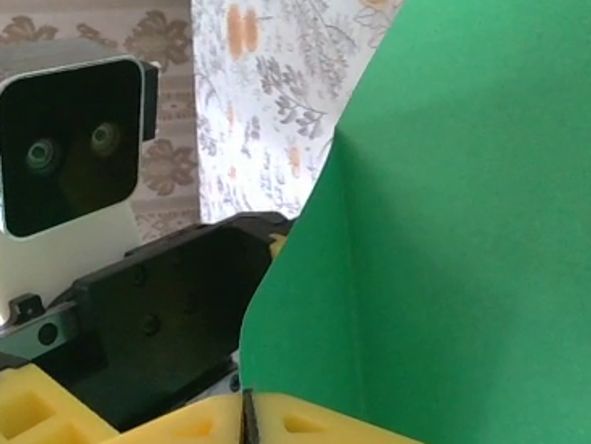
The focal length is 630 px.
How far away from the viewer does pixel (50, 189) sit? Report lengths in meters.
Approximately 0.150 m
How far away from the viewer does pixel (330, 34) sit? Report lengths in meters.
Approximately 0.298 m
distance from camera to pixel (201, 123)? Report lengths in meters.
Approximately 0.594 m
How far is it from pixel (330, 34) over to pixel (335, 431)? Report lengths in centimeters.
Approximately 24.8 cm
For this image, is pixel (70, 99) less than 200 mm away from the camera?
Yes
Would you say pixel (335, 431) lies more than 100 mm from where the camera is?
No
